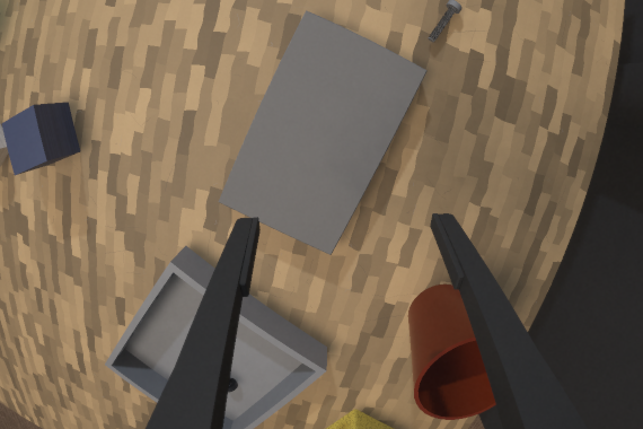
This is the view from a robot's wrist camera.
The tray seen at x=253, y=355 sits 24 cm from the gripper's fingertips.
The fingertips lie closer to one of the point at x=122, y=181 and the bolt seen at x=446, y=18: the bolt seen at x=446, y=18.
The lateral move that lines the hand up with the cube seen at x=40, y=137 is 23 cm left.
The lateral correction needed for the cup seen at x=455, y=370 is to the right.
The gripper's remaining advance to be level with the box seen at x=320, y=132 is 12 cm.
